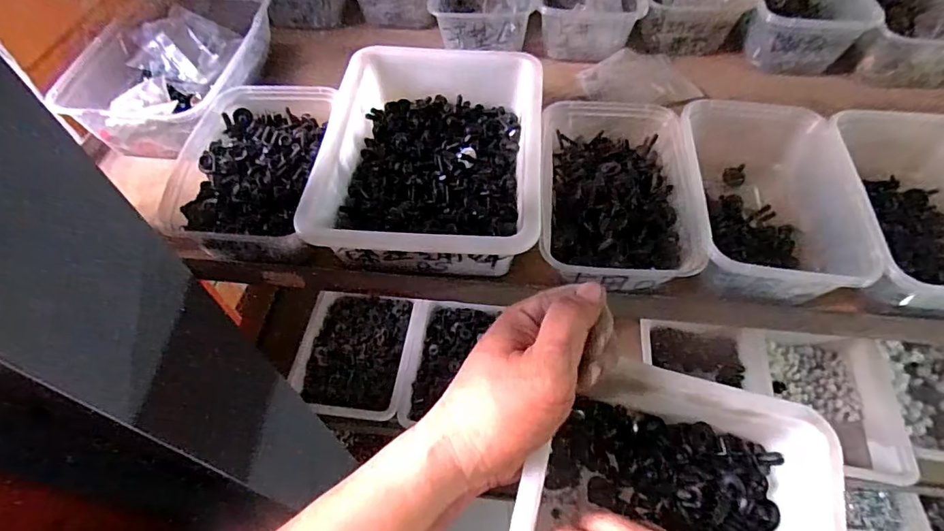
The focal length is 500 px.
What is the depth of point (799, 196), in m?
0.362
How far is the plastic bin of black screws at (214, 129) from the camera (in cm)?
42.7
